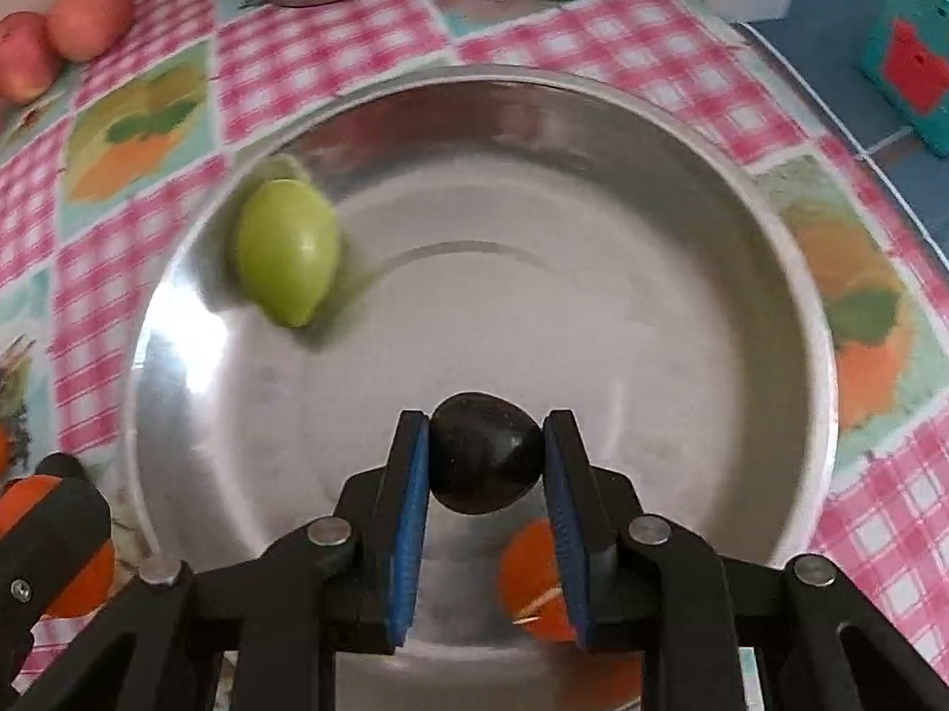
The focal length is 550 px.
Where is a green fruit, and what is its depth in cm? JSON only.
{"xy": [284, 238], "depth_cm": 18.3}
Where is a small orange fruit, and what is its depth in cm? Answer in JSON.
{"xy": [88, 587], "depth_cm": 9.9}
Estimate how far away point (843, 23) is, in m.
0.237
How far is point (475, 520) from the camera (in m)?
0.165
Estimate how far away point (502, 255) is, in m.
0.204
